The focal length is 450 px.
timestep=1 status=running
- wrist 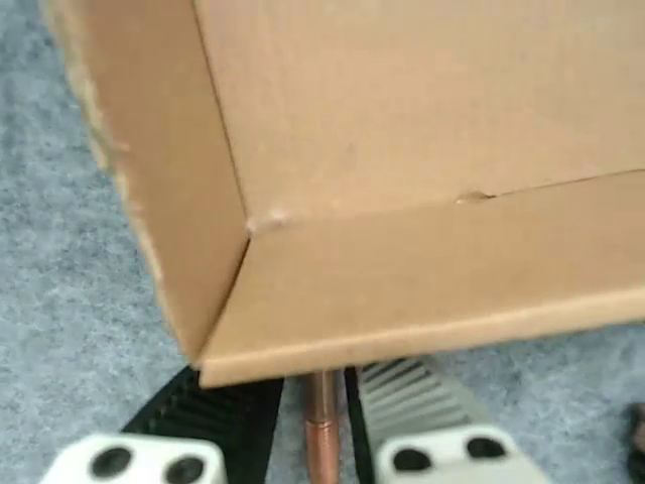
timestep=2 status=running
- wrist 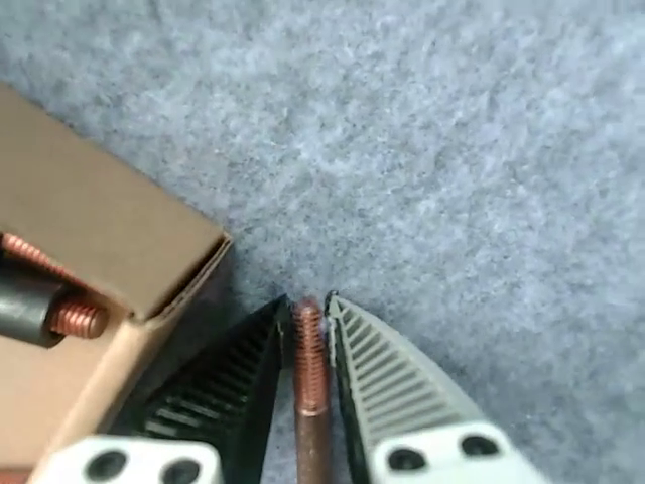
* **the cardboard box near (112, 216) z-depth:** 8.8 cm.
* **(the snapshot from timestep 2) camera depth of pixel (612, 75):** 9.8 cm.
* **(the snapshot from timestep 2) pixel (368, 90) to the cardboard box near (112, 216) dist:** 6.0 cm.
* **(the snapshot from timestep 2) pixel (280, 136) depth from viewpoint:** 10.7 cm.
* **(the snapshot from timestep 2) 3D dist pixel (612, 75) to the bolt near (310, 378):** 9.8 cm.
